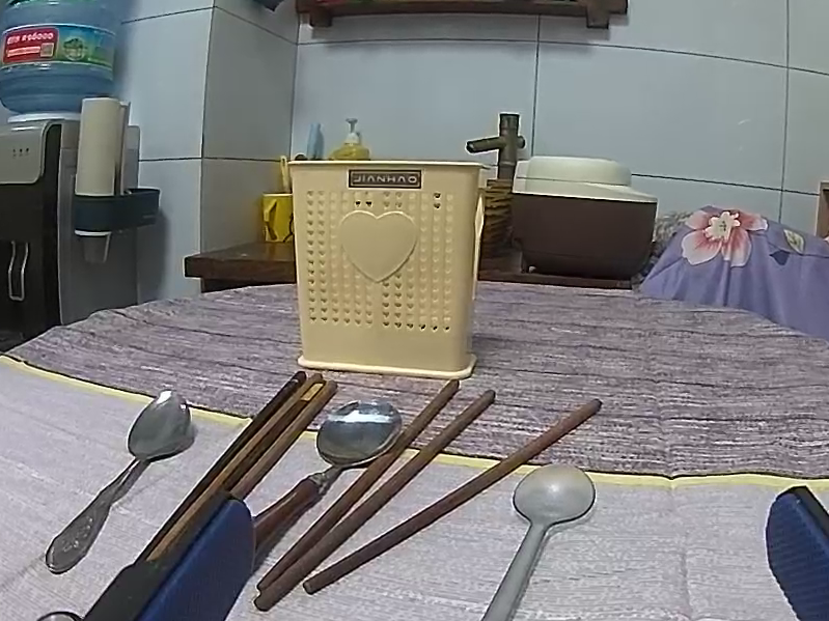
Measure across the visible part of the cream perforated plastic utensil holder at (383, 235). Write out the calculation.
Physical size ~ 13.4 cm
Edges: (297, 268), (476, 270)
Size in pixels = sqrt((476 - 297)**2 + (270 - 268)**2) = 179 px
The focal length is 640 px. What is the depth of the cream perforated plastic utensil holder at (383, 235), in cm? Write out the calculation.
Depth = focal length * physical size / size in pixels = 640 * 13.4 / 179 = 47.9 cm
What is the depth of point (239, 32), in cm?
114.9
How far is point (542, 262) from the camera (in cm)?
102.0
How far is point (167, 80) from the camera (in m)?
1.070
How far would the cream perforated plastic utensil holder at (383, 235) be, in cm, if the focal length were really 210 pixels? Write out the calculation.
Depth = focal length * physical size / size in pixels = 210 * 13.4 / 179 = 15.7 cm
